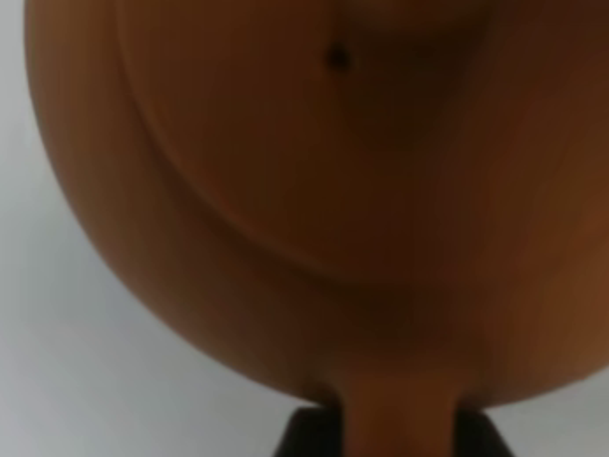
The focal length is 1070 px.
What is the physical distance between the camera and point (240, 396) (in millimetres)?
285

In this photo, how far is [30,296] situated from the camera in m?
0.33

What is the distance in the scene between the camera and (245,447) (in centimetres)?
28.4

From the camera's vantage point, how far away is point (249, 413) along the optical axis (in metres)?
0.28

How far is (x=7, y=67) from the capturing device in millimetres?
341

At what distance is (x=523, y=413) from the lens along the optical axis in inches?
9.70

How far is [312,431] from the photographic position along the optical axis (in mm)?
101

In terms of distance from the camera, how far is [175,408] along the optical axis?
0.30 m

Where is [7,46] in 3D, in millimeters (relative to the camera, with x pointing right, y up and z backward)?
(-93, 58, -342)

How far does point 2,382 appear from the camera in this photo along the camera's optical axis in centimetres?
33.1
